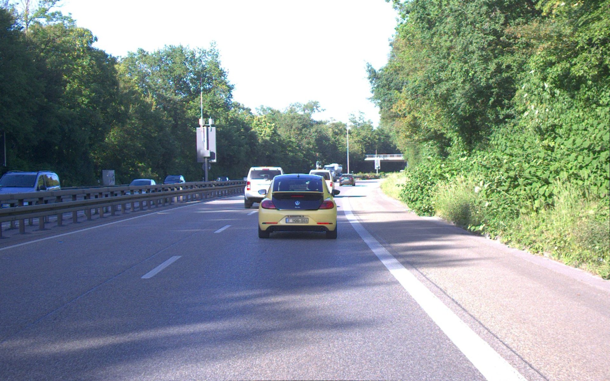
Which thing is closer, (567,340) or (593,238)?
(567,340)

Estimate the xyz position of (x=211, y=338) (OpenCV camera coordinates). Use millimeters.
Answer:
(-833, 1369, 9871)

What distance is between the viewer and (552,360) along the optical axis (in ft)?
29.4

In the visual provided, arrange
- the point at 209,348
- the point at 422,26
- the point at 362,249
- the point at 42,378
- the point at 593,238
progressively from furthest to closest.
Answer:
the point at 422,26, the point at 362,249, the point at 593,238, the point at 209,348, the point at 42,378

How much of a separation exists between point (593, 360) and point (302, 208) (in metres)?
14.4

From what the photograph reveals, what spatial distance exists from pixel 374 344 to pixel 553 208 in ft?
44.7

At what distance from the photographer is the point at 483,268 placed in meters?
17.2

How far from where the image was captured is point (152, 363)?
336 inches

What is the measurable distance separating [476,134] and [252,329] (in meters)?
46.4

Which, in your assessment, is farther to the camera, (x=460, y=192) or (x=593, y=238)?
(x=460, y=192)

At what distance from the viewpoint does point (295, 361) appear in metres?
8.80

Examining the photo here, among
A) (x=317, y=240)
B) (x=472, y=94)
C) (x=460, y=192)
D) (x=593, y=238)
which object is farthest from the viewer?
(x=472, y=94)

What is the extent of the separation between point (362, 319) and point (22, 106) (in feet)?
190

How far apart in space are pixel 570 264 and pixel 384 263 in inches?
120

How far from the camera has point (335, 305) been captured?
484 inches

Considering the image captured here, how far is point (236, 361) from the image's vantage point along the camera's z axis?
28.6 feet

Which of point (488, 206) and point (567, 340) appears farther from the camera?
point (488, 206)

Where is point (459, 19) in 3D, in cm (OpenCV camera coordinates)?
(622, -660, 4328)

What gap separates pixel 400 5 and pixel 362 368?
47076mm

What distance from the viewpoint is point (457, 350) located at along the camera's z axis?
30.8 ft

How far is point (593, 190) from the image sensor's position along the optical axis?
72.8 feet

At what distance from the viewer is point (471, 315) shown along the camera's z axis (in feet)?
38.1

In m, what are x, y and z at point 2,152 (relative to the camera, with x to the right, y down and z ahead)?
(-20.55, -2.29, 74.53)
